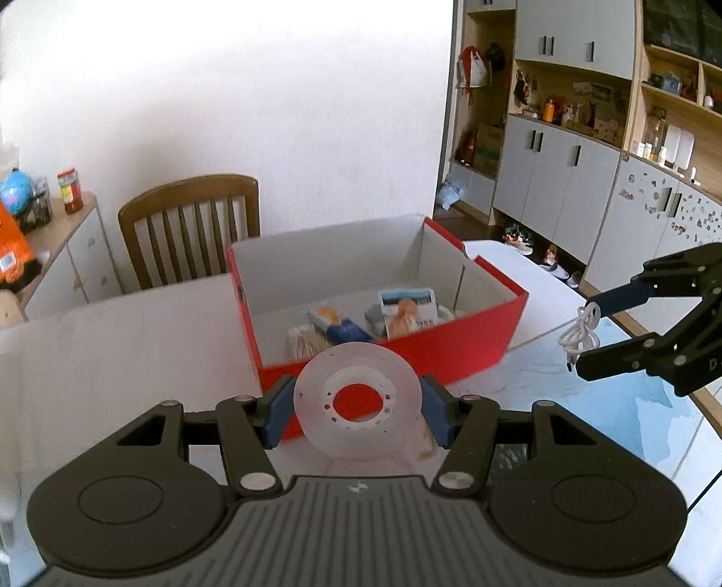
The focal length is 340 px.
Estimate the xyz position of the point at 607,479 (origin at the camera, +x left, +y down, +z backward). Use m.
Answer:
(-0.052, 0.037, -0.048)

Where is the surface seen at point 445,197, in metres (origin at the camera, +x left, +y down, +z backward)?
(-0.816, -0.951, -2.958)

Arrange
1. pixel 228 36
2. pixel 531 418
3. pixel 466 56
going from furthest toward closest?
pixel 466 56
pixel 228 36
pixel 531 418

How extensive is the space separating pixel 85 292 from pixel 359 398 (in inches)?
33.48

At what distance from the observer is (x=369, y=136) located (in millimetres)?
1111

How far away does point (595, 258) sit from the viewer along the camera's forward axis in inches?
70.17

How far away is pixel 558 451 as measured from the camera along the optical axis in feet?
0.207

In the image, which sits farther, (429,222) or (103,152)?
(103,152)

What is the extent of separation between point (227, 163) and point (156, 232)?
1.053 feet

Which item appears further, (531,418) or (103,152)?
(103,152)

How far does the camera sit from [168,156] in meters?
0.878

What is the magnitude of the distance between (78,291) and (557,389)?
1030 mm

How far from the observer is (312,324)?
1.327ft

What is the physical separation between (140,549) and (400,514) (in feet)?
0.146

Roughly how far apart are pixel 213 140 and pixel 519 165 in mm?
2170

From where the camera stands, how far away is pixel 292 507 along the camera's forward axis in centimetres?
5.0

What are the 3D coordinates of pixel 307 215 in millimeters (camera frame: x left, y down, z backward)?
(180, -312, -1207)

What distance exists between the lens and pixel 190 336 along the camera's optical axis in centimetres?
41.0

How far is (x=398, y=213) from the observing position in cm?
135.5

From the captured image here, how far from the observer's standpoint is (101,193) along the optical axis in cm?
83.4

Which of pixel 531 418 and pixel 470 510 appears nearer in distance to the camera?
pixel 470 510

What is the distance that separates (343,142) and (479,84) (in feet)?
7.142

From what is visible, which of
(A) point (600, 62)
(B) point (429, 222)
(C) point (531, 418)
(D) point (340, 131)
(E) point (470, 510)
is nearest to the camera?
(E) point (470, 510)
